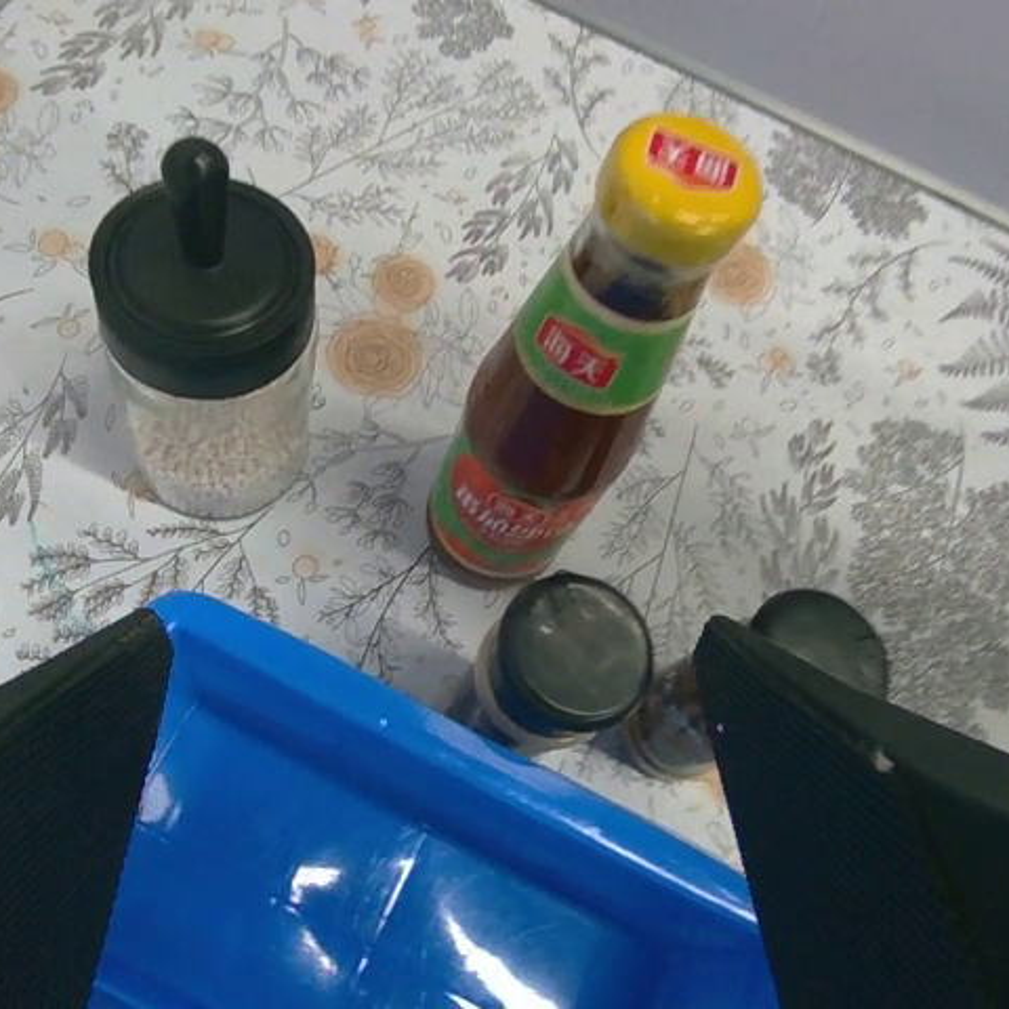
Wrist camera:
- How wide is the black domed lid at (198, 246) where the fingers would close on it?
- 2.5in
- Grasp planning: width of the yellow cap?
- 1.2in
- How far does the blue tray lie from the point of view of this shot?
- 11.6in
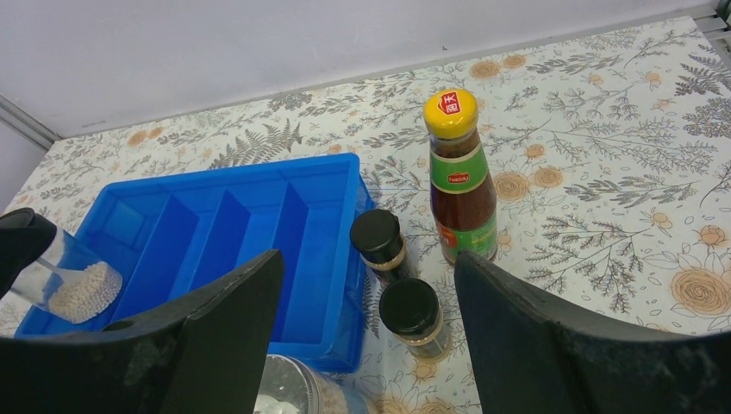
- How far does the blue tray lie from the point of view of this shot?
- 18.1in
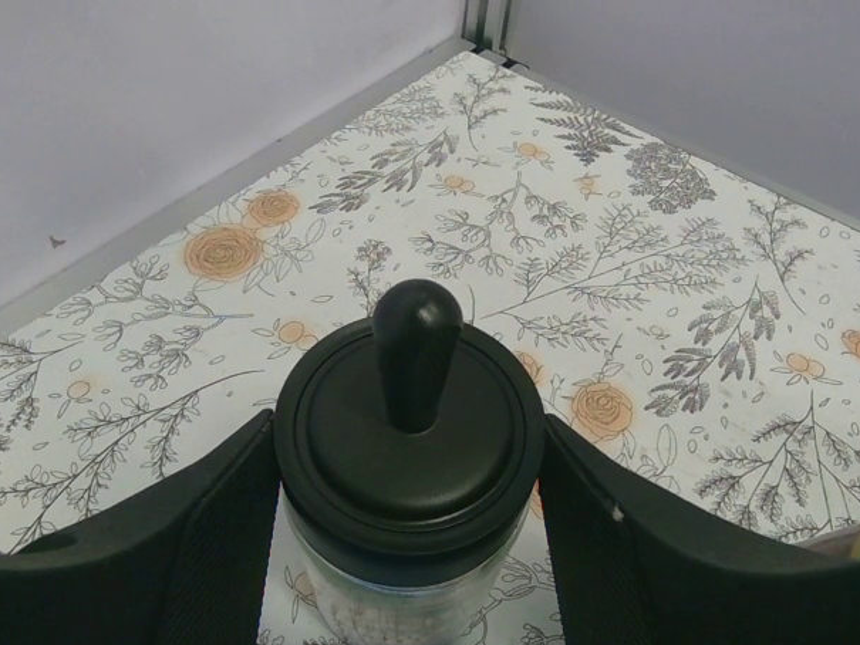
- How far does the black domed lid lie from the point of view of this shot?
- 4.8in
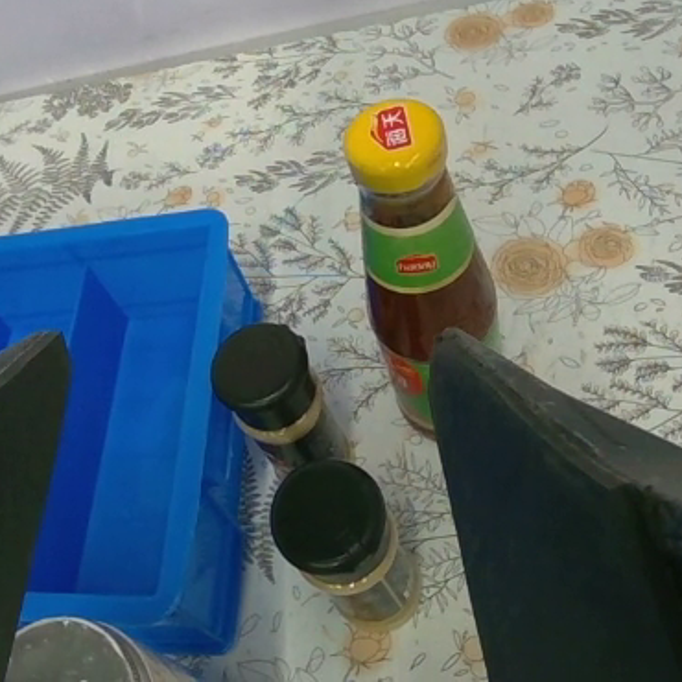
- How far does the yellow cap lie from the point of view of this shot?
- 10.1in
